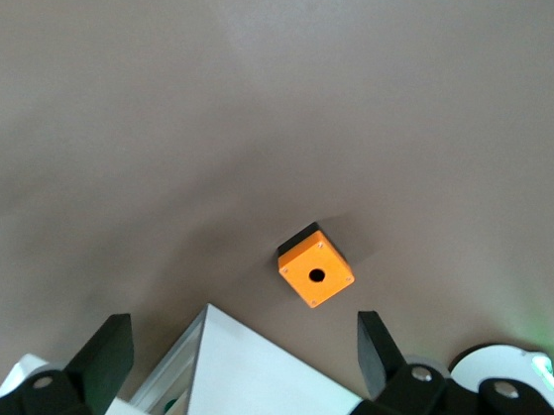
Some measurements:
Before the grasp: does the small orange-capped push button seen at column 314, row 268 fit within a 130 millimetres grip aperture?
yes
